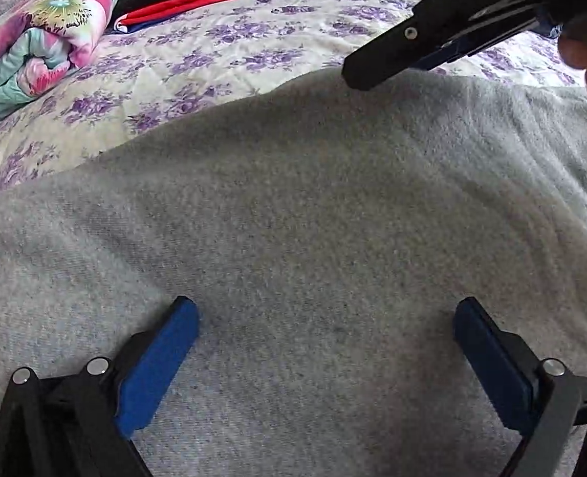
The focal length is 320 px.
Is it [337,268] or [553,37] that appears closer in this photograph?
[337,268]

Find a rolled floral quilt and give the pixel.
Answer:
(27, 47)

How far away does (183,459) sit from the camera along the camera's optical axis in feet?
0.277

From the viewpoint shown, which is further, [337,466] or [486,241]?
[486,241]

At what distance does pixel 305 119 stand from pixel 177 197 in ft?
0.237

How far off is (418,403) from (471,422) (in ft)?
0.073

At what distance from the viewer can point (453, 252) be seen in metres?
0.120

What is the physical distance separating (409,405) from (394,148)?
118 mm

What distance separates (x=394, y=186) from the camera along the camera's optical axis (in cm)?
13.7

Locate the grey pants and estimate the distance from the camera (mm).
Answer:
(319, 226), 128 mm

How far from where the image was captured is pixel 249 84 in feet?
0.718

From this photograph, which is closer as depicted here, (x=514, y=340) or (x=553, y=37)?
(x=514, y=340)

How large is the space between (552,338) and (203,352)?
0.142 meters

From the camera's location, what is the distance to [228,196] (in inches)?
5.31

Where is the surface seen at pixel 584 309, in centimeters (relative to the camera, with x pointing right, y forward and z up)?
(13.1, 9.6, -3.6)

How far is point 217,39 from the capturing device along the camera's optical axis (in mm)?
282

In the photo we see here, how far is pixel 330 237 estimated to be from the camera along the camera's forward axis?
0.127 meters

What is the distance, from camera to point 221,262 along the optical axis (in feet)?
0.405

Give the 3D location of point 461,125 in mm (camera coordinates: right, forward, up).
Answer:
(98, 158, 66)
